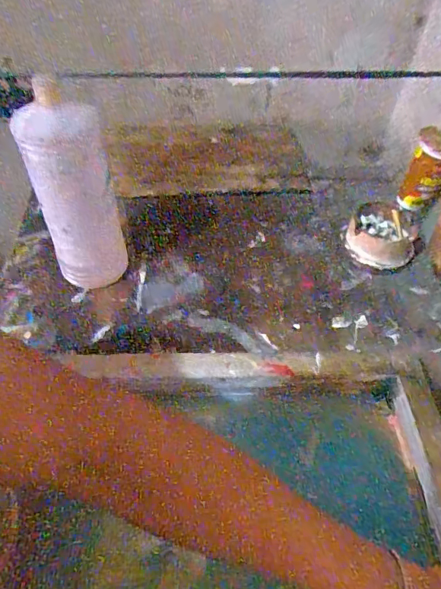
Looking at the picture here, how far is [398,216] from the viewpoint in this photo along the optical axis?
591 mm

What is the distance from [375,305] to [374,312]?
0.012 m

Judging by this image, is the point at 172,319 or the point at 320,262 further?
the point at 320,262

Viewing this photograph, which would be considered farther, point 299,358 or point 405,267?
point 405,267

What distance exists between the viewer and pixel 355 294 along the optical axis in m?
0.557

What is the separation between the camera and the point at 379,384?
45.0 centimetres

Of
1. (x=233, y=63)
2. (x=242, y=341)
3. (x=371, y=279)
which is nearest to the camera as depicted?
(x=233, y=63)

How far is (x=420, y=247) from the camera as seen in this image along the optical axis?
1.928 feet

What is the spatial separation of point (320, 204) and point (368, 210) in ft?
0.245

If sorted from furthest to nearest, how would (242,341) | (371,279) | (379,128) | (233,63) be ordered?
(379,128) → (371,279) → (242,341) → (233,63)

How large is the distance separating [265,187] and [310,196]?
69 millimetres

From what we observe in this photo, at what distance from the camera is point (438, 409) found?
1.494 ft

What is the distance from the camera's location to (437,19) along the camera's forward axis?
69.9 cm

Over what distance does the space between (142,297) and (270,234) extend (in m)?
0.206

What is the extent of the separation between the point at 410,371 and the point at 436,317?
11.6cm

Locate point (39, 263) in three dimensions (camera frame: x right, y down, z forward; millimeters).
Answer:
(-236, -40, 579)

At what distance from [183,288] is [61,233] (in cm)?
15.6

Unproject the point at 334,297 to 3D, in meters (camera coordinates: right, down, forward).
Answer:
(0.143, 0.004, 0.555)

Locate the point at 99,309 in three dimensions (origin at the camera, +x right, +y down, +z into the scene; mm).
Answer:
(-147, 18, 537)

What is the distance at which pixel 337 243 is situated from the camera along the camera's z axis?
603 millimetres

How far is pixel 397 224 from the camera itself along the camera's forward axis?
0.591 metres

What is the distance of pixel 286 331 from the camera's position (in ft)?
1.703

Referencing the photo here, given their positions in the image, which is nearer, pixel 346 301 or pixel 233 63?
pixel 233 63
